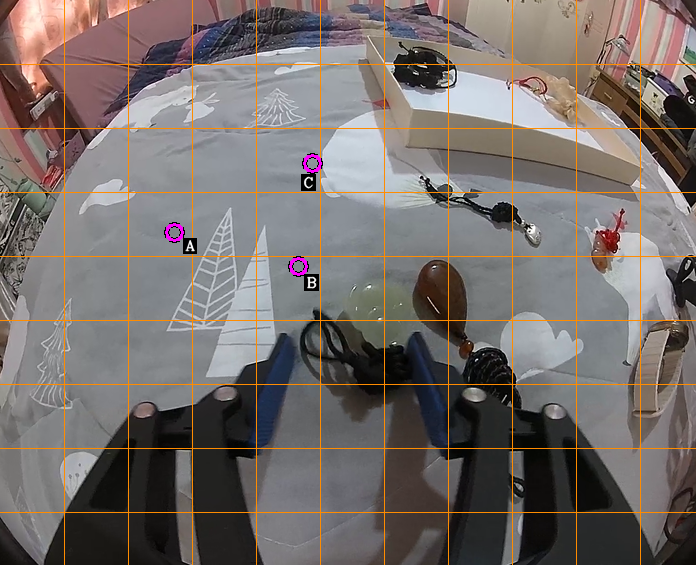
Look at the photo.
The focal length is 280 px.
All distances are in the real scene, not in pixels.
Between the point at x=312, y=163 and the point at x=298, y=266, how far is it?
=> 8.2 centimeters
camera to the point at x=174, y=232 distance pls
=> 15.3 centimeters
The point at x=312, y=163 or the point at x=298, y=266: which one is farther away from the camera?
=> The point at x=312, y=163
